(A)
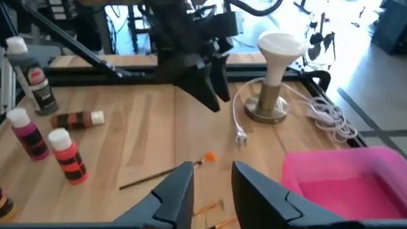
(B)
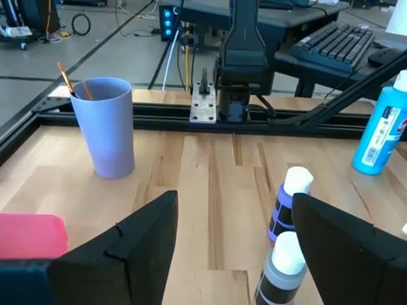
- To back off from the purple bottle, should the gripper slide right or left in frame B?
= left
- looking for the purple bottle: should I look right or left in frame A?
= left
